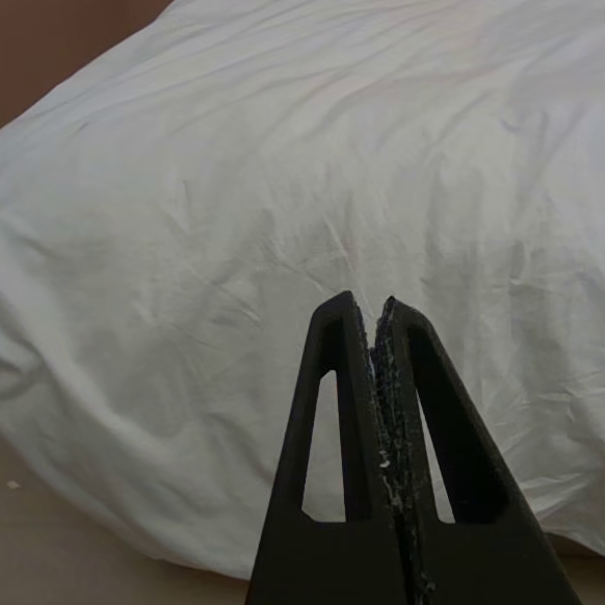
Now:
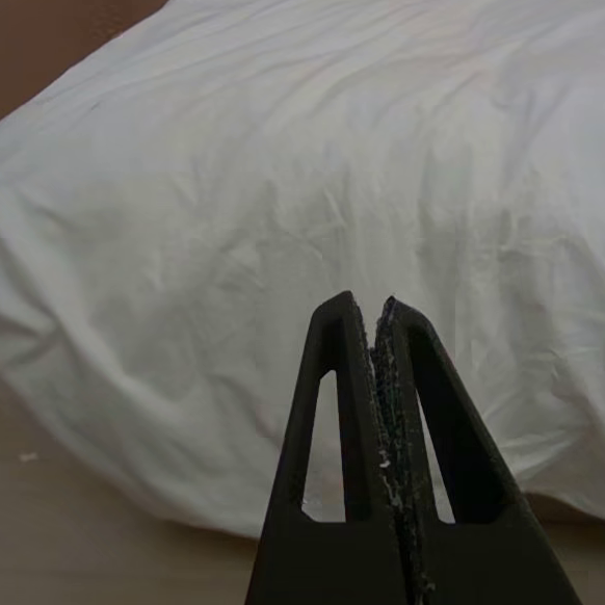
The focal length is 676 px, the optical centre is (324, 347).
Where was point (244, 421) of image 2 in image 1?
[240, 461]
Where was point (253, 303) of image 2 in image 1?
[248, 337]
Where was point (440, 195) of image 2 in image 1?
[448, 225]
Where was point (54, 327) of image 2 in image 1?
[37, 363]
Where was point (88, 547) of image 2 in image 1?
[78, 581]
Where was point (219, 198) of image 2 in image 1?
[213, 226]
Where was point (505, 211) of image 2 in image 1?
[518, 242]
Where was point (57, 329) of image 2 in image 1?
[41, 365]
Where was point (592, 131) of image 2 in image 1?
out of view
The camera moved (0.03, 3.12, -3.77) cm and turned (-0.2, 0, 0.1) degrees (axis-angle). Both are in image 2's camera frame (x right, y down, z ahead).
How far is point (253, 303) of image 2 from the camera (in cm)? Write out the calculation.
Same point in image 1: (248, 337)
Lens distortion: small
With the camera's turn undone = (248, 337) rotated by (0.2, 0, -0.1) degrees = (248, 335)
Parallax in y = 335 - 303 = 32 px
Pixels from centre = 335 - 347 = -12 px
Depth = (focal length * move down - pixels from centre * move ahead) / parallax = (676 * 3.12 - (-12) * (-3.77)) / 32 = (2109.12 - 45.24) / 32 = 2063.88 / 32 = 64.5 cm
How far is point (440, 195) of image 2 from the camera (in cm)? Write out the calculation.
Same point in image 1: (448, 225)
Lens distortion: small
With the camera's turn undone = (448, 225) rotated by (0.2, 0, -0.1) degrees = (448, 222)
Parallax in y = 222 - 195 = 27 px
Pixels from centre = 222 - 347 = -125 px
Depth = (focal length * move down - pixels from centre * move ahead) / parallax = (676 * 3.12 - (-125) * (-3.77)) / 27 = (2109.12 - 471.25) / 27 = 1637.87 / 27 = 60.7 cm
